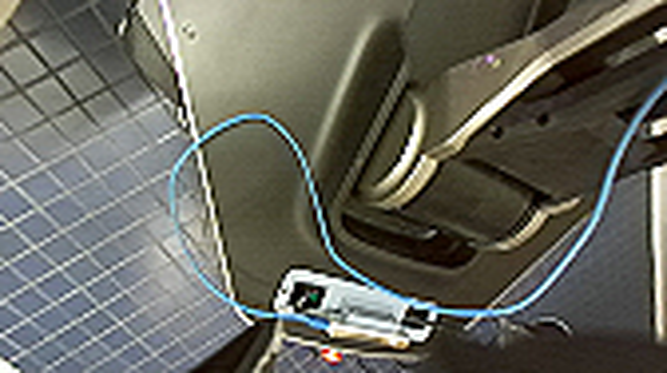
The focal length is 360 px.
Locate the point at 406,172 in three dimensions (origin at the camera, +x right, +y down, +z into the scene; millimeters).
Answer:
(66, -21, 300)

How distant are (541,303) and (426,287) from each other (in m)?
0.893

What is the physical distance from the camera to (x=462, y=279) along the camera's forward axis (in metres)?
0.465

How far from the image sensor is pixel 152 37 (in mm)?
301

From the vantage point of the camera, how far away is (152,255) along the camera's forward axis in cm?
67.1

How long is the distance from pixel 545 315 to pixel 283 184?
3.819 ft

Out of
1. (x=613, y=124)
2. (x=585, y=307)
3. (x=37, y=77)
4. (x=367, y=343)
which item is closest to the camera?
(x=613, y=124)

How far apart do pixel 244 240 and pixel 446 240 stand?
0.270 metres

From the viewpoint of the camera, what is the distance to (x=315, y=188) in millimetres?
357

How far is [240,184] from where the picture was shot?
0.334 meters

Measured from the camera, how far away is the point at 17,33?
502 mm

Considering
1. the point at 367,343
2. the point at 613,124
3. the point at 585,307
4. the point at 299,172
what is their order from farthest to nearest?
the point at 585,307 > the point at 367,343 > the point at 299,172 > the point at 613,124

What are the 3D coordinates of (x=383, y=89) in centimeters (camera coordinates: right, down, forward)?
(5.0, -10.1, 33.0)

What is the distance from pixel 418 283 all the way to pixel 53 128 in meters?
0.597

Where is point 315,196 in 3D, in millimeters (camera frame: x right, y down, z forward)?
(-13, 0, 348)

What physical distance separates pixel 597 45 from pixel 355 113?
191 millimetres

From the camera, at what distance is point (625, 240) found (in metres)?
1.142

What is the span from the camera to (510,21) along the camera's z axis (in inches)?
17.69

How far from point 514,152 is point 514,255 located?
273 millimetres

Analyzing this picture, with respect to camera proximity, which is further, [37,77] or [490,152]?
[37,77]

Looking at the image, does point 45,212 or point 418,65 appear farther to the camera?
point 45,212

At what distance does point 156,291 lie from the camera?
69.8 centimetres

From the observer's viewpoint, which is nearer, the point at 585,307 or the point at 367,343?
the point at 367,343
